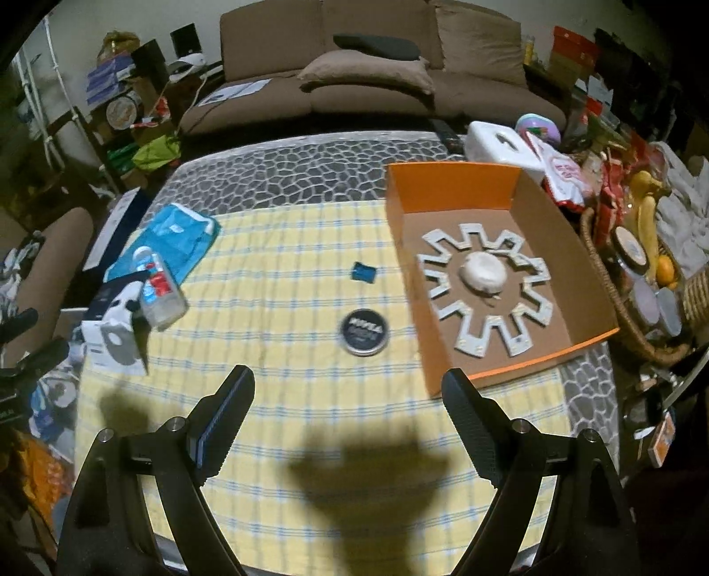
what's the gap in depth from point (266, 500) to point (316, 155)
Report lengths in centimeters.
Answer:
31.8
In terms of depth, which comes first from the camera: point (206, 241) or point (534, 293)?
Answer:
point (534, 293)
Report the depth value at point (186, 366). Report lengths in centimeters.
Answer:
30.4
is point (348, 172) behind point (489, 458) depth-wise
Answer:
yes
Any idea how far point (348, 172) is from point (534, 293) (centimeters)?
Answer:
39.4
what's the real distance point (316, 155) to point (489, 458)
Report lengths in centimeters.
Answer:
60.3
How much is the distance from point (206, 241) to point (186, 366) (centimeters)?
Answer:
20.8
